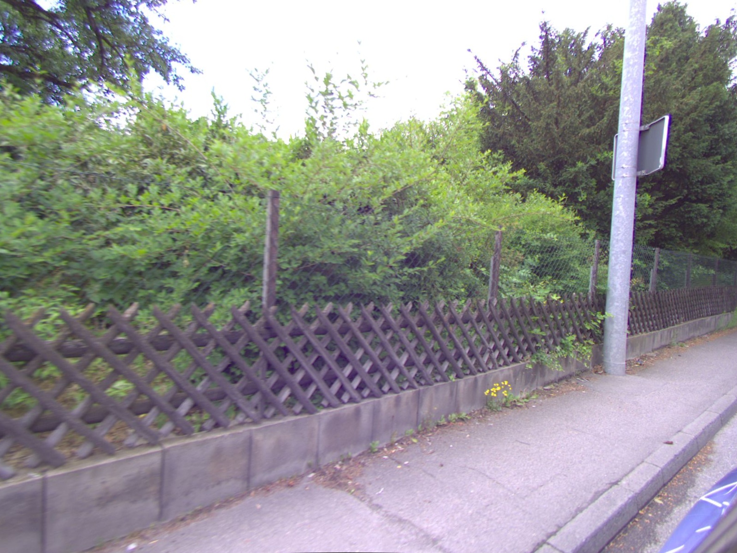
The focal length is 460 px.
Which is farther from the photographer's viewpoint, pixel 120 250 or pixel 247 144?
pixel 247 144

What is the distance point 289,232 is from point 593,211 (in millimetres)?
6665

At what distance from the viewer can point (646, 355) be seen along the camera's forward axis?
7.26 meters

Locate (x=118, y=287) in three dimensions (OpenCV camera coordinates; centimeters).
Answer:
(-196, 8, 351)

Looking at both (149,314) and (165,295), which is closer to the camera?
(149,314)

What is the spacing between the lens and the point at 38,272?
285cm

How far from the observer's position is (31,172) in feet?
10.1

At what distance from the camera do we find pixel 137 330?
9.90ft

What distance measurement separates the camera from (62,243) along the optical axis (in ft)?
9.90

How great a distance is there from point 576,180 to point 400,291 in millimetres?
4763

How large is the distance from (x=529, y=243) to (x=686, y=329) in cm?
460

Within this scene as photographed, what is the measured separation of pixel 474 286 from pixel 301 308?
110 inches

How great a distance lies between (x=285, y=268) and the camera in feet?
11.3

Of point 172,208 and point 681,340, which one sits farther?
point 681,340

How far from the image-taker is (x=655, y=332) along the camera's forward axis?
7701mm

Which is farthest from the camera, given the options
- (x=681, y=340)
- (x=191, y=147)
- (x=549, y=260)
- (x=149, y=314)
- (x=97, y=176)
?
(x=681, y=340)

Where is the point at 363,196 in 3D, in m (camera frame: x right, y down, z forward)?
(-0.05, -0.64, 3.74)

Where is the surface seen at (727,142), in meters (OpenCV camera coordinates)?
(6.98, -2.51, 9.21)

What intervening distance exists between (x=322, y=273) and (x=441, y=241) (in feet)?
5.55

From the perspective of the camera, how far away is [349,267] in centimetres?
361

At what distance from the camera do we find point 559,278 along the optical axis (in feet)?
21.4

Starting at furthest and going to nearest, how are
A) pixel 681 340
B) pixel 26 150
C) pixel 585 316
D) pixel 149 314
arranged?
pixel 681 340, pixel 585 316, pixel 26 150, pixel 149 314

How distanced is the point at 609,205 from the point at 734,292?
257 inches
